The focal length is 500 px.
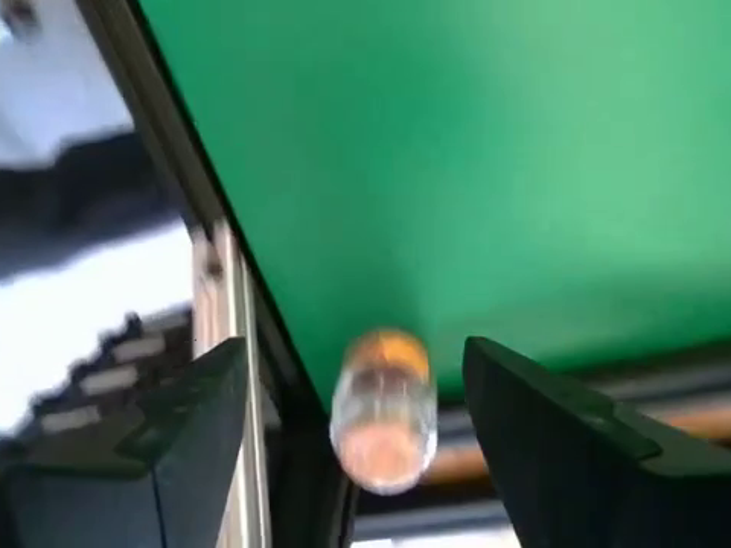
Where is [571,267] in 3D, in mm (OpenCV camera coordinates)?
(84, -3, 212)

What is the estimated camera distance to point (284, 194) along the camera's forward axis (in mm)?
210

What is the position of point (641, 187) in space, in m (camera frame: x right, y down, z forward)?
(0.104, -0.033, 0.197)

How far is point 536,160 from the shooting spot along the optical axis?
0.642 ft

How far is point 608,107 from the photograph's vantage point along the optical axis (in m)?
0.186

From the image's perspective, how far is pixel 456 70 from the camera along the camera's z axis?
185 mm

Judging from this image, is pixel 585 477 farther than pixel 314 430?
No

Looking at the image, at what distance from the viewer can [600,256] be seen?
0.209 metres

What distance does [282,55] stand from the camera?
186 millimetres

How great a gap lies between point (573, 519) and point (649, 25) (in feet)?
0.561

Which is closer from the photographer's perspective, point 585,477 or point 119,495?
point 119,495

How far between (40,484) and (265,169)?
0.602 ft

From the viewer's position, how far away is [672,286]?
0.212m

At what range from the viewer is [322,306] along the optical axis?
0.232 m

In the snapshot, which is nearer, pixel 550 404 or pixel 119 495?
pixel 119 495

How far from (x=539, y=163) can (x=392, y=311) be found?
0.286 ft

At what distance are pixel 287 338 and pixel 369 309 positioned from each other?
46 millimetres
